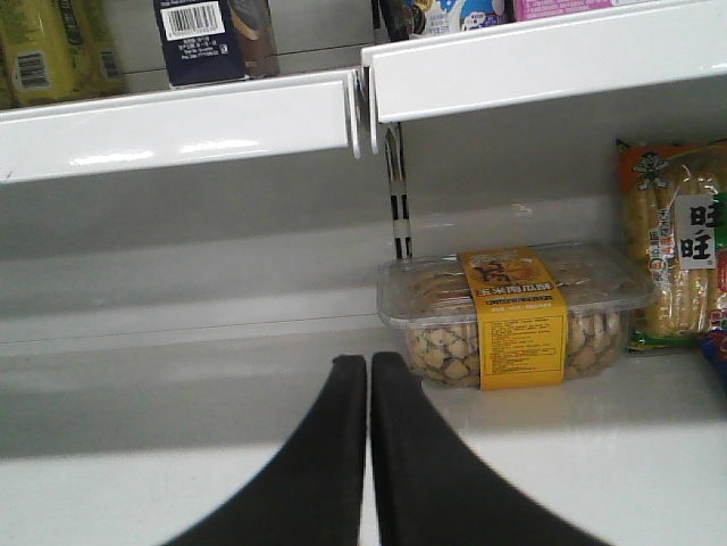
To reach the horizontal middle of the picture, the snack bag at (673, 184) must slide left.
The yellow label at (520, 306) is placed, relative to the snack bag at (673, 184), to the left in this shot.
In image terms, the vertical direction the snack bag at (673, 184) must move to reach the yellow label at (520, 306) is down.
